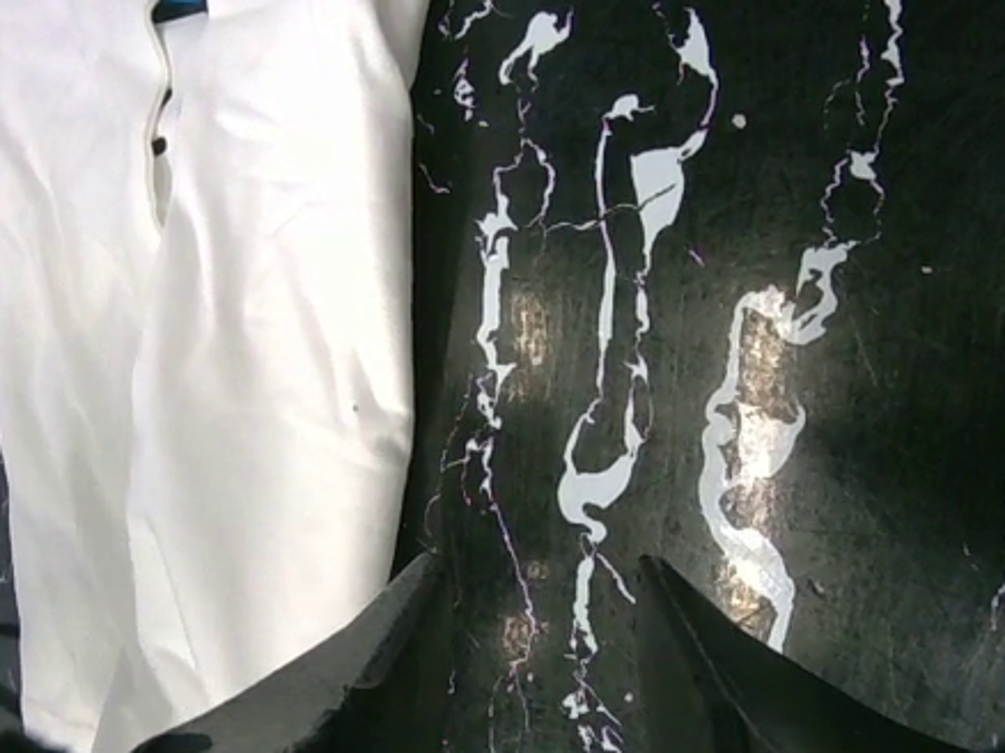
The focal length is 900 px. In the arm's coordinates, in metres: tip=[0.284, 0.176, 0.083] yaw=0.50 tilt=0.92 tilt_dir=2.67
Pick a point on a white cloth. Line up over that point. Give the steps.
White cloth: pixel (200, 368)
Where the gripper would land: (727, 505)
Gap right in the image ≈ -0.165 m
Gap up in the image ≈ 0.029 m
Image right, in the arm's axes = (cos(yaw), sin(yaw)) = (cos(0.50), sin(0.50)) = (0.878, 0.479)
Image up, in the arm's axes = (-sin(yaw), cos(yaw)) = (-0.479, 0.878)
Move = gap right * image right + gap up * image up = -0.165 * (0.878, 0.479) + 0.029 * (-0.479, 0.878) = (-0.159, -0.054) m
Target = tip + move = (0.284, 0.176) + (-0.159, -0.054) = (0.125, 0.122) m
Distance to move = sqrt((-0.159)^2 + (-0.054)^2) = 0.168 m
Lined up before moving (within 0.02 m)? 0.168 >= 0.02, so no
